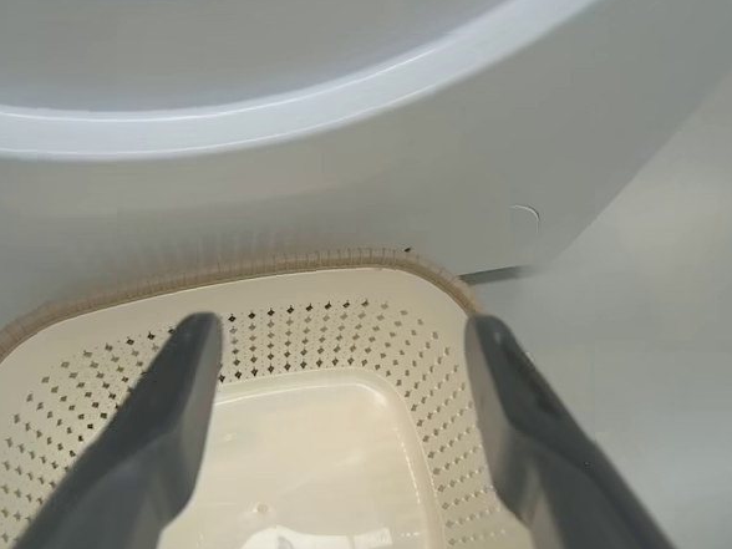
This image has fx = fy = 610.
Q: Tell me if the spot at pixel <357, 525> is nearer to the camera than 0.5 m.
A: Yes.
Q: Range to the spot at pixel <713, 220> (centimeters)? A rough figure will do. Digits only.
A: 59
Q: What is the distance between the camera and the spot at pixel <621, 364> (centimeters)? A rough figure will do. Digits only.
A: 50
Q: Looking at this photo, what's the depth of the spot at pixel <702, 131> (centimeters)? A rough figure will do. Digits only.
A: 65
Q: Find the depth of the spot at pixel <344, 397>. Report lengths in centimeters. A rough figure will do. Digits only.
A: 44
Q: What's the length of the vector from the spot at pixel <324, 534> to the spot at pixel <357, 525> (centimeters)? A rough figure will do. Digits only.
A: 2
